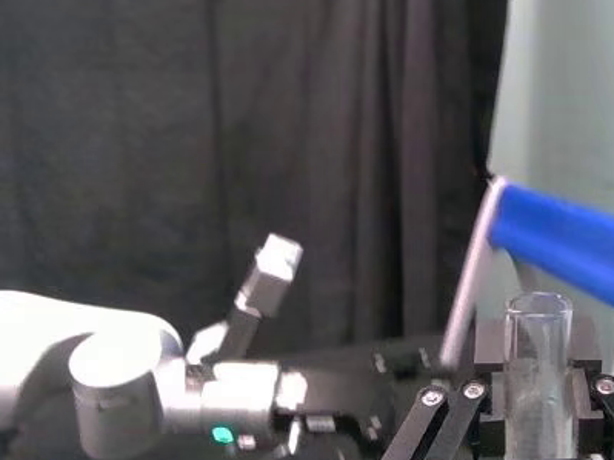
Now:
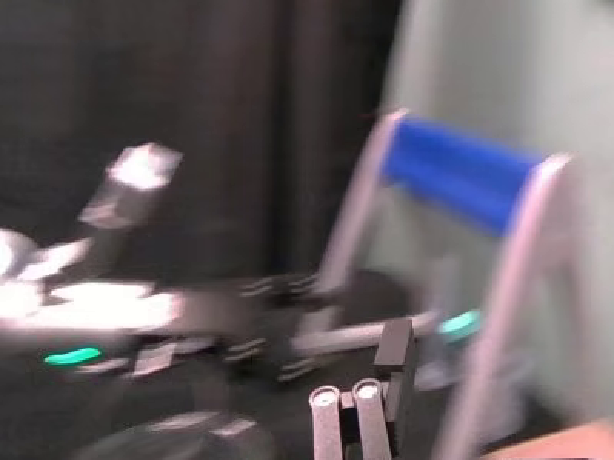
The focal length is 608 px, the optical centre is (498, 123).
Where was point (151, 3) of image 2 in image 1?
[269, 84]
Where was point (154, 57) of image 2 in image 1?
[274, 133]
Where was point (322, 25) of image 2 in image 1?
[424, 93]
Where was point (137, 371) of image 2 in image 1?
[283, 448]
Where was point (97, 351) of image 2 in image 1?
[249, 429]
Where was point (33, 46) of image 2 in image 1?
[173, 132]
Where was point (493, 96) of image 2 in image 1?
[592, 148]
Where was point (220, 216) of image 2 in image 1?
[338, 279]
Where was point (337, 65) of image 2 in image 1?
[440, 130]
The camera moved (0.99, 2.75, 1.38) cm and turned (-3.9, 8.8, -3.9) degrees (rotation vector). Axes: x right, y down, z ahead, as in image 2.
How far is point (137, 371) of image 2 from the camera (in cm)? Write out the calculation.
Match in image 1: (283, 448)
Lens distortion: small
Without the rotation = (283, 448) rotated by (3.9, -8.8, 3.9) degrees = (159, 399)
Disparity in y = 399 - 371 = 28 px
Pixels from centre = 399 - 123 = 276 px
Depth = (focal length * move down - pixels from centre * move ahead) / disparity = (608 * 2.75 - 276 * 1.38) / 28 = (1672 - 380.88) / 28 = 1291.12 / 28 = 46.1 cm
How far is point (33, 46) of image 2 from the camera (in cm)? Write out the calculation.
Match in image 1: (173, 132)
Lens distortion: too large to triangulate
Estimated depth ≈ 110.9 cm
